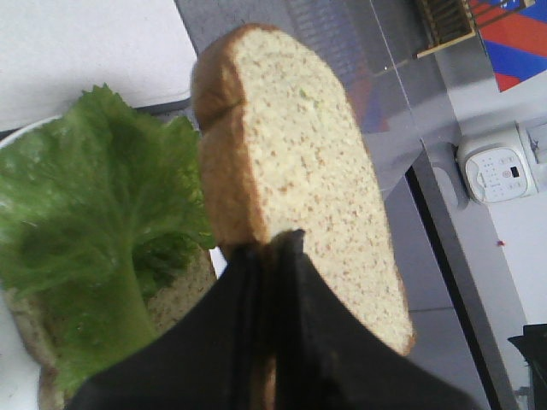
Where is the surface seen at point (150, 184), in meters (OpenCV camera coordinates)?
(-0.064, -0.001, 0.216)

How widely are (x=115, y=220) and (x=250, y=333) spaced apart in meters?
0.123

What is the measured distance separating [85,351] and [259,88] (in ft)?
0.425

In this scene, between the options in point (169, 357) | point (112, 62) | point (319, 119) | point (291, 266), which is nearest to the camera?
point (169, 357)

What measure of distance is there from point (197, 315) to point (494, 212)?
1608 millimetres

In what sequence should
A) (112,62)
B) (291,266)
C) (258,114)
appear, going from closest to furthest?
(291,266)
(258,114)
(112,62)

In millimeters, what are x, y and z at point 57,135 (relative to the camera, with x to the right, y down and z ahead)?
(-100, -23, 194)

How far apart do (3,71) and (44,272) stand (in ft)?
0.344

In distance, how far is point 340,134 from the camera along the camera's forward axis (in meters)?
0.185

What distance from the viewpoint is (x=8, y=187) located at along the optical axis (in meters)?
0.177

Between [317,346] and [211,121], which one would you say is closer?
[317,346]

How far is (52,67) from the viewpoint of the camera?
22.9 centimetres

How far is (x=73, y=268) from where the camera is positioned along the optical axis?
0.584ft

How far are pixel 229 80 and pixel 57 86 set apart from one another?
144 millimetres

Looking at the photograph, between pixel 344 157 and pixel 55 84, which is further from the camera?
pixel 55 84

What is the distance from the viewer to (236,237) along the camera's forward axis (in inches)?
4.98

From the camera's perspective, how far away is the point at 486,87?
146.1 cm

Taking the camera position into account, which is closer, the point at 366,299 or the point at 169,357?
the point at 169,357

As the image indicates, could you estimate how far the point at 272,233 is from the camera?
0.127 metres

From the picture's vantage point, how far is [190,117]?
31.6 cm

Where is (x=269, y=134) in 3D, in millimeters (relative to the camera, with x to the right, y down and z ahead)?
(-2, -17, 137)

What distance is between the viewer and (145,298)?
0.690ft

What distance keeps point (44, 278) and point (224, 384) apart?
5.57 inches
